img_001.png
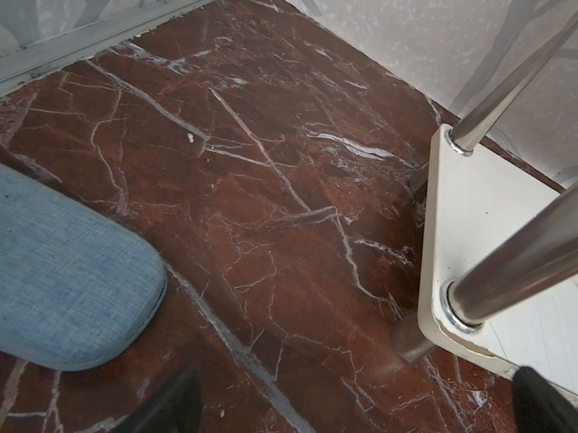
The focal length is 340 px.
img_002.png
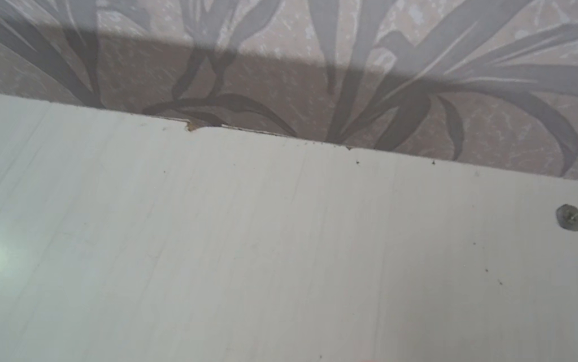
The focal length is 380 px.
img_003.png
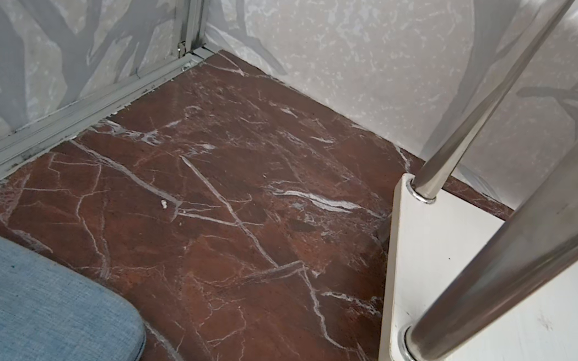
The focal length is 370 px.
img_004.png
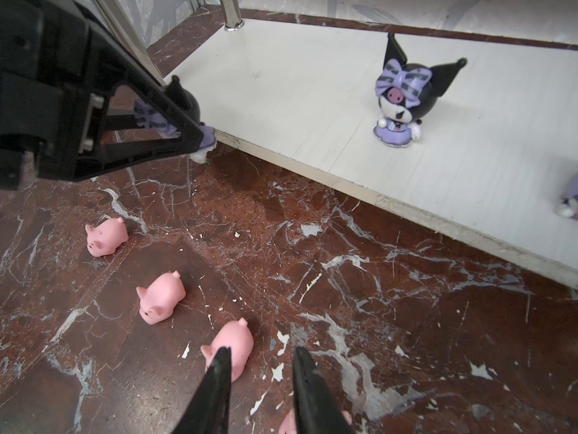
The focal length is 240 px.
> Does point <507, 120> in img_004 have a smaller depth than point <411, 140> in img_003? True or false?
True.
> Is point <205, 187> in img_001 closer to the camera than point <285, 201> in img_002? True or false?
False.
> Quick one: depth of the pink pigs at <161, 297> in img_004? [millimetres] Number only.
210
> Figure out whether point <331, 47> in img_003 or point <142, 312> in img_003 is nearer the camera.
point <142, 312> in img_003
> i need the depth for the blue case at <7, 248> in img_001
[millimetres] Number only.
173
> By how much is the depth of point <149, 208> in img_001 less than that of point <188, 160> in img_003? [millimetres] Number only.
127
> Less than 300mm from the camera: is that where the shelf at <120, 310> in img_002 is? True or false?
True.
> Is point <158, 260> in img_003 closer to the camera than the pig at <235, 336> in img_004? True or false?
False.
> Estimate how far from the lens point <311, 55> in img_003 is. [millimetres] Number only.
558
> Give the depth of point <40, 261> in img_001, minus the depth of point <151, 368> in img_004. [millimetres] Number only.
-28
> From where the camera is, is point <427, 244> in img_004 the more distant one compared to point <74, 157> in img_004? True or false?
True.
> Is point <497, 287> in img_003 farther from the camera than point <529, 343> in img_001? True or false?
False.
